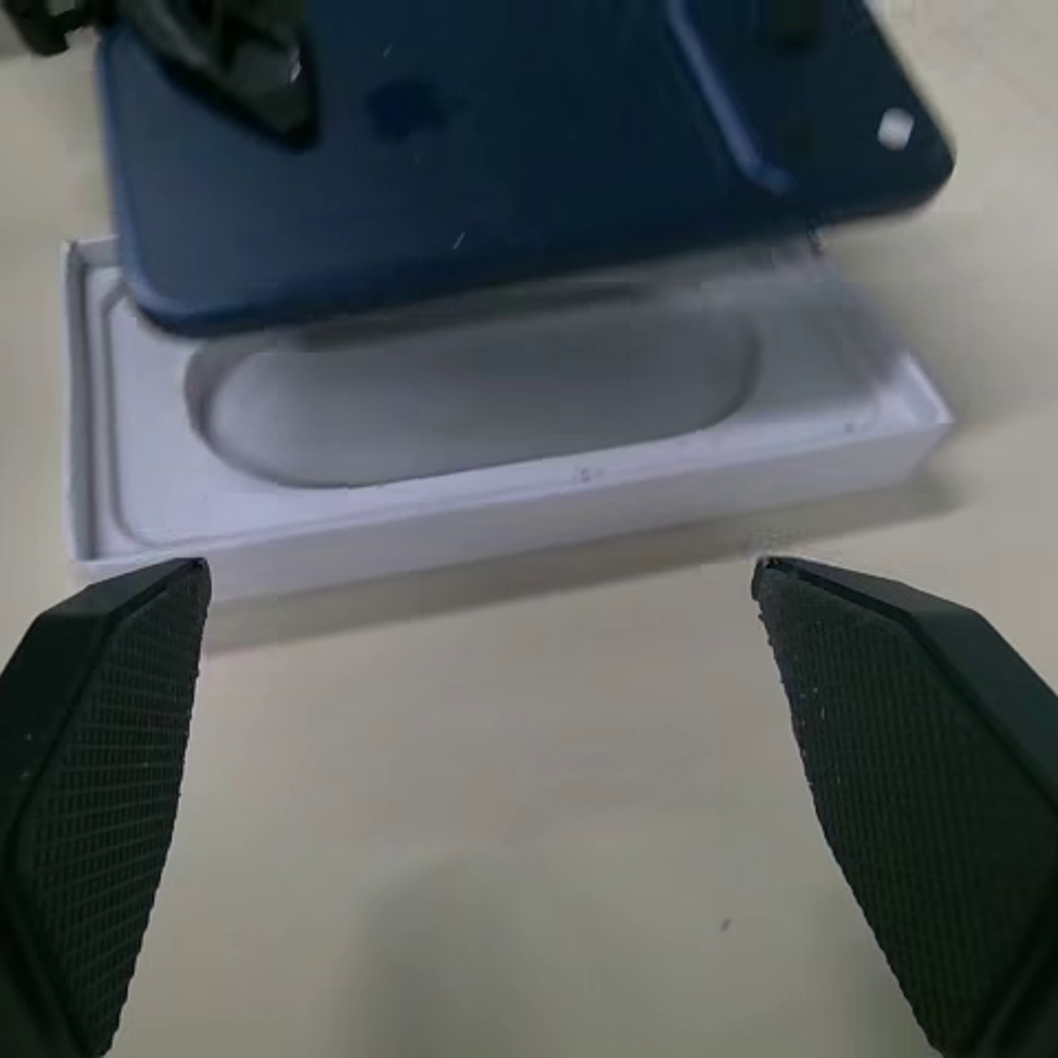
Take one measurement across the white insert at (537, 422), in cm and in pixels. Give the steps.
Real size ≈ 19.2 cm
Endpoints: (70, 418), (949, 427)
Size in the image = √((949 - 70)² + (427 - 418)²) = 879 px
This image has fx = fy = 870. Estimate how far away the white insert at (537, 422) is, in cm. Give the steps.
Depth = focal length × real size / size in the image = 870 × 19.2 / 879 = 19.0 cm
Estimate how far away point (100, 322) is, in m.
0.216
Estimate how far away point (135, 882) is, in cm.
7.5
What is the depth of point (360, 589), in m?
0.177
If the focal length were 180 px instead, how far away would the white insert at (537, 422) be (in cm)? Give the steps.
Depth = focal length × real size / size in the image = 180 × 19.2 / 879 = 3.9 cm
